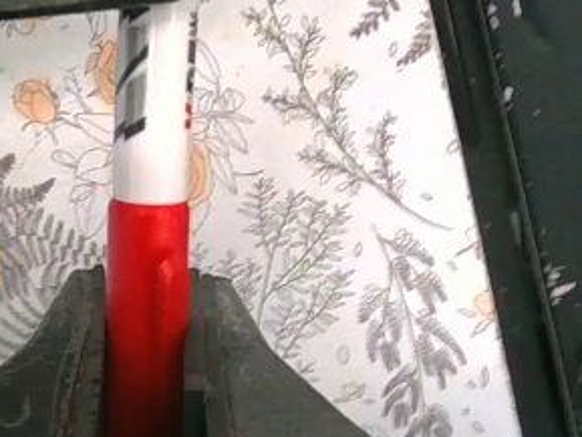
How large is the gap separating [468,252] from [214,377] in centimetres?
26.4

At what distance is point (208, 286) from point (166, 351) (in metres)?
0.019

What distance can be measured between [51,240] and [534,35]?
0.669ft

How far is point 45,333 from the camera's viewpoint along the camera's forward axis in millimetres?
105

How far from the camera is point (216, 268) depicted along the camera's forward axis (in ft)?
1.168

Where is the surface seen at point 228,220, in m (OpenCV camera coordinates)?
(-0.026, 0.001, 0.348)

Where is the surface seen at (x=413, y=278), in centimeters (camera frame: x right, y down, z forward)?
(4.7, 2.3, 35.2)

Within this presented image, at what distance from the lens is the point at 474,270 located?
350 millimetres

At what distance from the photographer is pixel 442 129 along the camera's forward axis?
1.085 ft

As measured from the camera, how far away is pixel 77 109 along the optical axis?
0.335 meters

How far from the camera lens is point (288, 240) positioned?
350mm

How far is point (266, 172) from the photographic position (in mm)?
340

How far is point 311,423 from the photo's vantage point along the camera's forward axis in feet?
0.272

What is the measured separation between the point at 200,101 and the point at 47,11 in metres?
0.243

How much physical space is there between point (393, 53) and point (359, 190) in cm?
5.4

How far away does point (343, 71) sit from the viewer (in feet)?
1.065

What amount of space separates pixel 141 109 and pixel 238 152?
23.2cm

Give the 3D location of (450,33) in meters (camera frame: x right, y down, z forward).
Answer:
(0.056, -0.067, 0.318)
